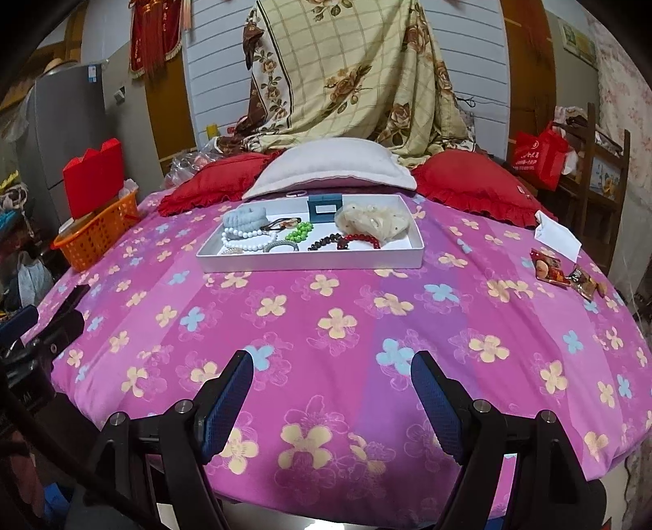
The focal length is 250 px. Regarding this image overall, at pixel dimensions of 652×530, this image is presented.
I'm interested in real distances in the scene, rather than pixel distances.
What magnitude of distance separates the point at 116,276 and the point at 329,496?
1.849ft

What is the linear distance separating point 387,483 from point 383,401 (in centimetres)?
7.4

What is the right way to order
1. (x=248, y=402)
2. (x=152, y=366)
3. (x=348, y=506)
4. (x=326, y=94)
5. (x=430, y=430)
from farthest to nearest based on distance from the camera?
(x=326, y=94), (x=152, y=366), (x=248, y=402), (x=430, y=430), (x=348, y=506)

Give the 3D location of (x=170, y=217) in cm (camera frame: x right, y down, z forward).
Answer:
(-46.8, -15.5, 65.0)

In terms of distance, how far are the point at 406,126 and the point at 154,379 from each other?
3.933 ft

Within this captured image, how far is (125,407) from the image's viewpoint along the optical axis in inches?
7.13

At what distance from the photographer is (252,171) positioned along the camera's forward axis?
66.9 cm

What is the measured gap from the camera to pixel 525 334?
217 mm

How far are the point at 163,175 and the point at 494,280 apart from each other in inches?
72.26

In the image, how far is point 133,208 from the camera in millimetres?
600

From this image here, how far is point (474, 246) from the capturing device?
0.379 metres

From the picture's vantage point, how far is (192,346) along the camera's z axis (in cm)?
25.7

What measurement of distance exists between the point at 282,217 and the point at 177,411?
480 mm

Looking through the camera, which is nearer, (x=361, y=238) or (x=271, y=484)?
(x=271, y=484)

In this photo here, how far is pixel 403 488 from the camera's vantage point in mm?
124

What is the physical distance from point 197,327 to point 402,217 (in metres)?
0.355

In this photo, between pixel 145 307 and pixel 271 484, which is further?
pixel 145 307

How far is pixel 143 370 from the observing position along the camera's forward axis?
226 mm

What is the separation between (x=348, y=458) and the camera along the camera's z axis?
0.151 meters

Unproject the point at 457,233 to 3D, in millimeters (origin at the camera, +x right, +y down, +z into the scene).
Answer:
(238, -63, 415)

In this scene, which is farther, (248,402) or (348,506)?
(248,402)

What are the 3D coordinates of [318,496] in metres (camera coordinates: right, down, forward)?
(-0.006, 0.167, 0.126)

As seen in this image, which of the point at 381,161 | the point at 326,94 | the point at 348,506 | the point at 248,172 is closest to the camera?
the point at 348,506
